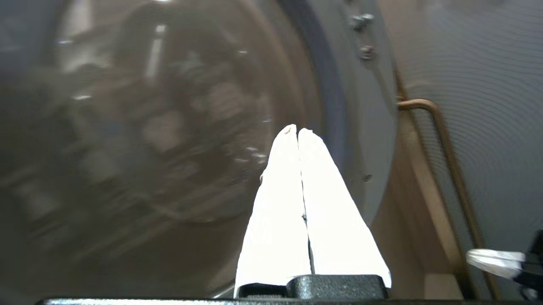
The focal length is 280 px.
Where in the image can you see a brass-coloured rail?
[440, 139]

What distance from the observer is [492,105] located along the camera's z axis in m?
0.631

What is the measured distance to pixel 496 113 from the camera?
632 mm

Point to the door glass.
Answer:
[148,127]

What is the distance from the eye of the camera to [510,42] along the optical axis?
0.578 m
